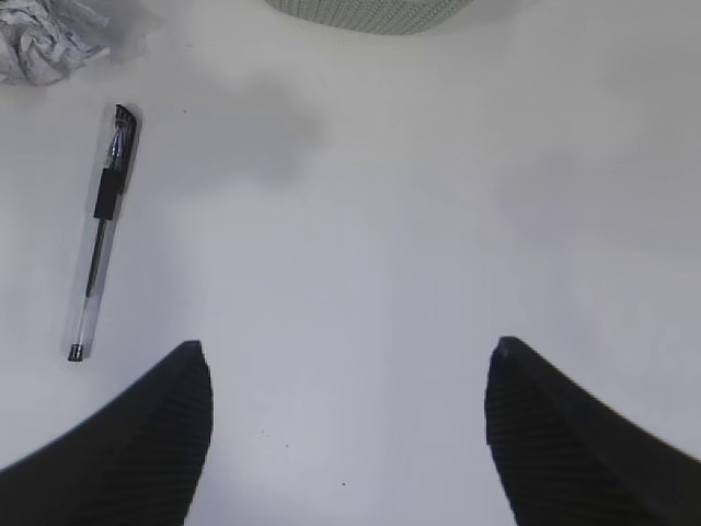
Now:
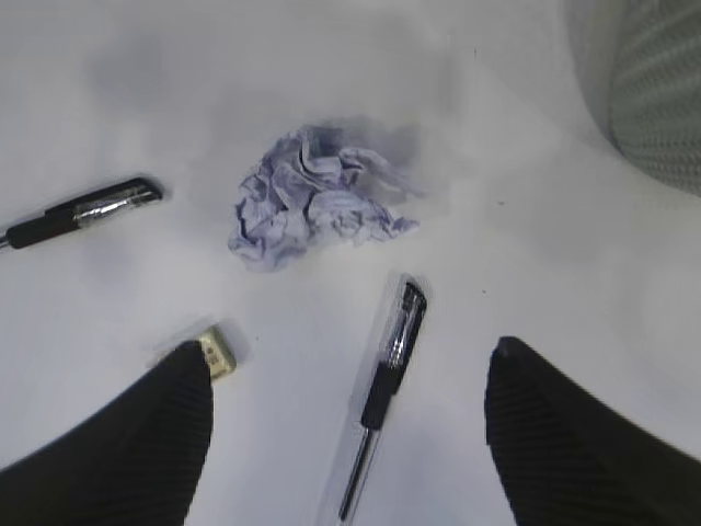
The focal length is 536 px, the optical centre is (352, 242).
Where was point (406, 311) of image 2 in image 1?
[120, 128]
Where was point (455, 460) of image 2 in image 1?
[180, 243]
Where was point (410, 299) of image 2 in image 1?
[121, 116]
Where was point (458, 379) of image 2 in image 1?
[173, 179]
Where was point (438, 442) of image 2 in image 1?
[164, 230]
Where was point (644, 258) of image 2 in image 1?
[296, 77]
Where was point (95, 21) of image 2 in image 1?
out of view
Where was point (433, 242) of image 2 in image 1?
[136, 77]
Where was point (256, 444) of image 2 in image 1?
[9, 250]
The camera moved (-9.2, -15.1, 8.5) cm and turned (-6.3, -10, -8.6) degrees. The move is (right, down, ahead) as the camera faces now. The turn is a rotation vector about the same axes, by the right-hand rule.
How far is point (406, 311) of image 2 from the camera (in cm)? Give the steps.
Same point in image 1: (120, 128)
Lens distortion: small
Corrected for the turn = (120, 128) rotated by (6.3, 10, 8.6) degrees = (242, 47)
Shift in y = 47 − 311 = -264 px
Pixels from centre = 47 − 242 = -195 px
Depth = (focal length × move down − pixels from centre × move ahead) / shift = (536 × (-15.1) − (-195) × 8.5) / (-264) = (-8093.6 − (-1657.5)) / (-264) = -6436.1 / (-264) = 24.4 cm
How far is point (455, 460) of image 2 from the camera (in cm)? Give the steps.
Same point in image 1: (180, 243)
Lens distortion: small
Corrected for the turn = (180, 243) rotated by (6.3, 10, 8.6) degrees = (284, 167)
Shift in y = 167 − 460 = -293 px
Pixels from centre = 167 − 242 = -75 px
Depth = (focal length × move down − pixels from centre × move ahead) / shift = (536 × (-15.1) − (-75) × 8.5) / (-293) = (-8093.6 − (-637.5)) / (-293) = -7456.1 / (-293) = 25.4 cm
